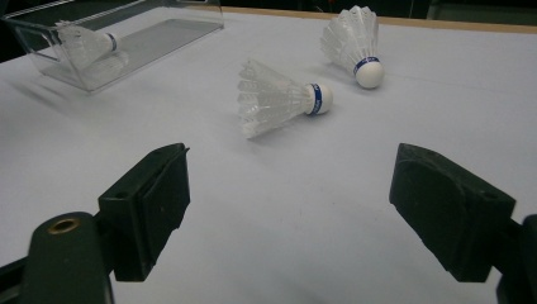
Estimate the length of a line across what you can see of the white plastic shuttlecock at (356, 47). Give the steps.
Actual size ≈ 5.2 cm
Edge pixels: (325, 51), (376, 45)
Size in the image = √((376 - 325)² + (51 - 45)²) = 51 px
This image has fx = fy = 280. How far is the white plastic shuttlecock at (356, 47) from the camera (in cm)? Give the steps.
Depth = focal length × actual size / size in the image = 280 × 5.2 / 51 = 28.5 cm
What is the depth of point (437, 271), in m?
0.136
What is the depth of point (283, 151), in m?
0.214
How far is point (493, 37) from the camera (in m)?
0.328
